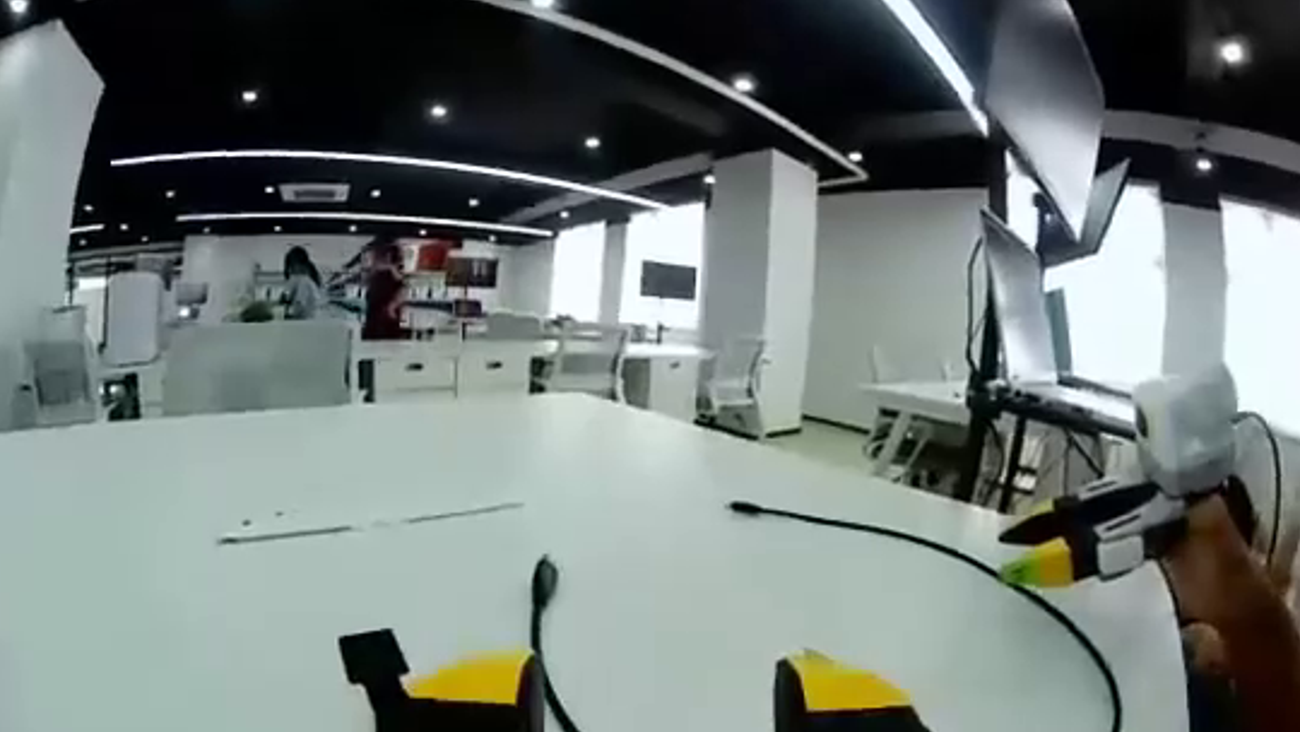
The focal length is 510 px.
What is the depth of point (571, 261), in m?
5.863
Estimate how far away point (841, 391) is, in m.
5.140
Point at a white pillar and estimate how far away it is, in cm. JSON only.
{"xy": [759, 232], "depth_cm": 414.8}
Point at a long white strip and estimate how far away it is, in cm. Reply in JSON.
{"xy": [415, 220], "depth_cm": 587.2}
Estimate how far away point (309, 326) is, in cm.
90.7
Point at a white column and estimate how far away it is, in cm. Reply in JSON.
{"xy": [615, 256], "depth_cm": 581.4}
